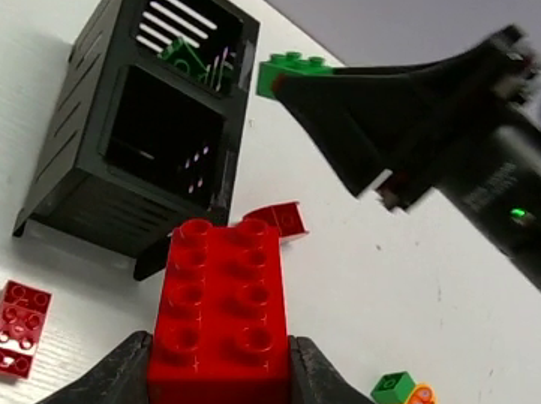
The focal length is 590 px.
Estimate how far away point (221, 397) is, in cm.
12.8
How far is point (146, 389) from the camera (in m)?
0.126
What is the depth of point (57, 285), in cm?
44.5
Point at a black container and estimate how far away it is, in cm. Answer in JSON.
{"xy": [140, 150], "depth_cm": 45.6}
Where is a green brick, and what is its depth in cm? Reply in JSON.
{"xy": [289, 63], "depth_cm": 33.1}
